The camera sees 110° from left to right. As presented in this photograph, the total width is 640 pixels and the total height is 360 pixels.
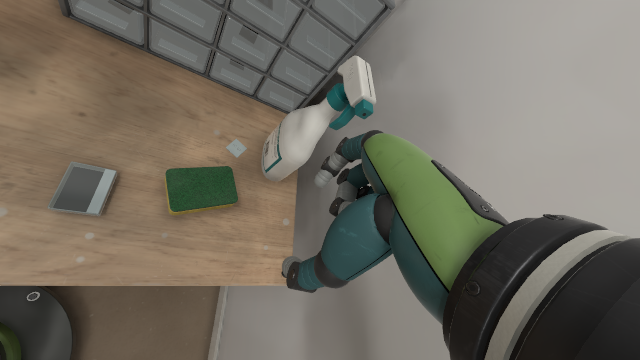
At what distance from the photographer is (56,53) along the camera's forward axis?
12.73 inches

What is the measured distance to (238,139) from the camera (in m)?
0.445

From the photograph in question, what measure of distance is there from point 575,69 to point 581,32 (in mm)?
40

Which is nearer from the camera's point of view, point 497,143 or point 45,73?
point 497,143

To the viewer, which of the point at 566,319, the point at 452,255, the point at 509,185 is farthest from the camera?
the point at 509,185

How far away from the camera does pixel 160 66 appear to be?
15.87 inches

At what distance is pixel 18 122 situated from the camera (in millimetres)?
279

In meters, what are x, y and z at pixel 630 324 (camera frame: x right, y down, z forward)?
(0.049, 0.023, 0.036)

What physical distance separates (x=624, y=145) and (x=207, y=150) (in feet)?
1.646

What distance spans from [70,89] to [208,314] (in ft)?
3.203

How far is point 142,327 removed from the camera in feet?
2.787

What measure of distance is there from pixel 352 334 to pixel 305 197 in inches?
13.04

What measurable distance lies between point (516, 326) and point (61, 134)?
0.466 m

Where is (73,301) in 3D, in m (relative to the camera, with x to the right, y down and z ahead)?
(-0.843, 0.415, 0.774)

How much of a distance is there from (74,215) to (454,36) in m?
0.581

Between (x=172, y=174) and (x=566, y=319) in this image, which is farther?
(x=172, y=174)

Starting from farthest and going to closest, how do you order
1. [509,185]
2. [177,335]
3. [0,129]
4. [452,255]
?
[177,335], [0,129], [509,185], [452,255]

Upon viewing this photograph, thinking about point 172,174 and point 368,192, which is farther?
point 172,174

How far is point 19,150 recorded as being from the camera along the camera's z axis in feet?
0.893

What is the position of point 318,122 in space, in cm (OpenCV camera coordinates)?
(-0.2, -8.6, 33.8)

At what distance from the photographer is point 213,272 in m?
0.347

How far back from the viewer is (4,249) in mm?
243

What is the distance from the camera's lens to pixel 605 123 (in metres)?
0.200
